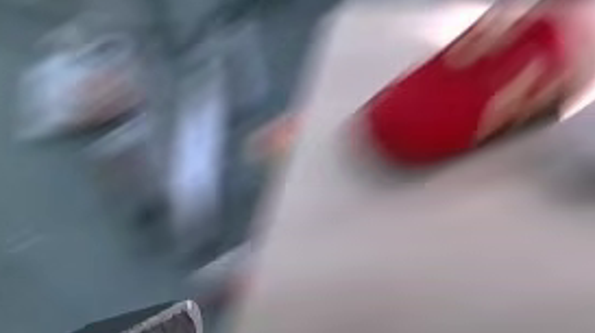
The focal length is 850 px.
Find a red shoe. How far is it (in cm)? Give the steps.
Location: (508, 70)
Opposite edges: (458, 38), (524, 125)
Size in pixels = √((524 - 458)² + (125 - 38)²) = 109 px
Actual size ≈ 6.4 cm
Distance from the camera = focal length · actual size / size in pixels = 850 · 6.4 / 109 = 49.9 cm
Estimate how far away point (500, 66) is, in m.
0.49
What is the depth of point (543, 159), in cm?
48.0
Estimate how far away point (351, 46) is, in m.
0.60
